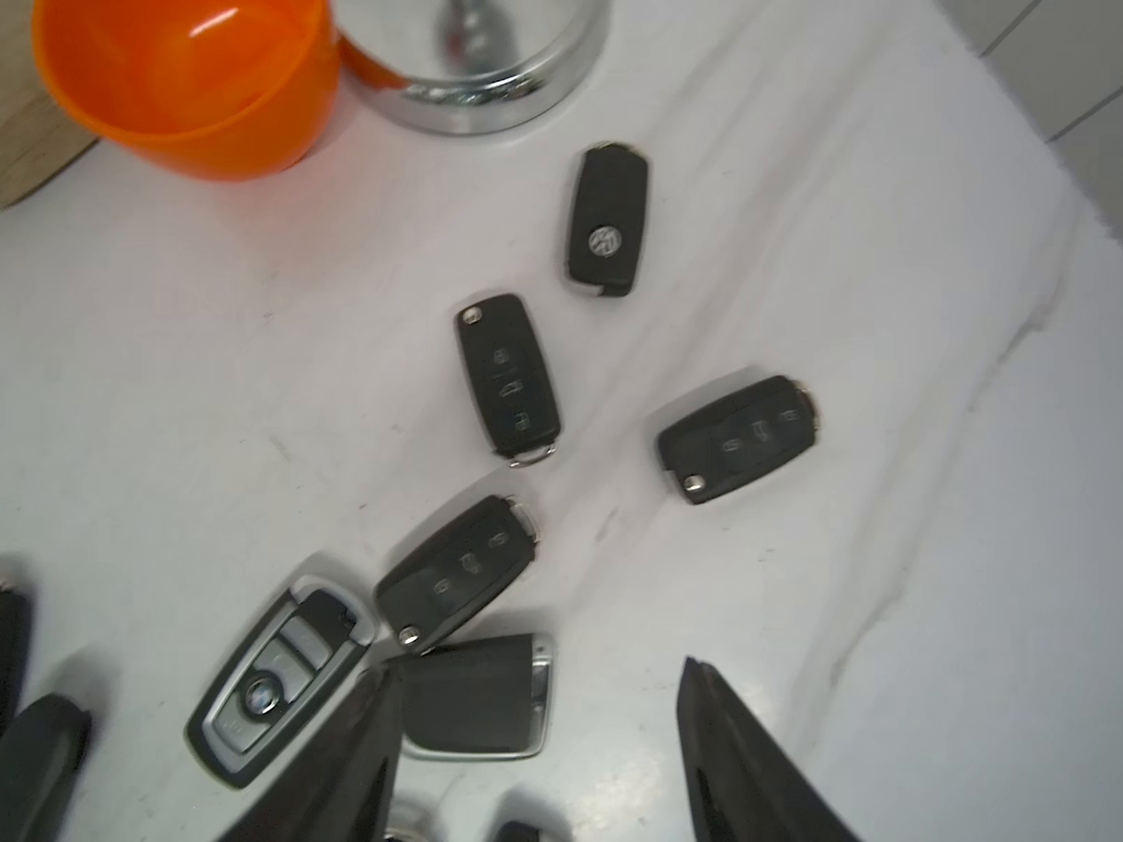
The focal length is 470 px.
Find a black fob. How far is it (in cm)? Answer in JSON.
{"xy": [456, 577], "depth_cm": 18.6}
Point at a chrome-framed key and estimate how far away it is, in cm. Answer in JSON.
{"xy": [281, 678], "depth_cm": 18.0}
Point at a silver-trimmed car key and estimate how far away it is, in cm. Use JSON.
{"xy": [470, 699], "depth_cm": 18.1}
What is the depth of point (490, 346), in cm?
20.2
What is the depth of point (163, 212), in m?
0.234
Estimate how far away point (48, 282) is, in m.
0.229
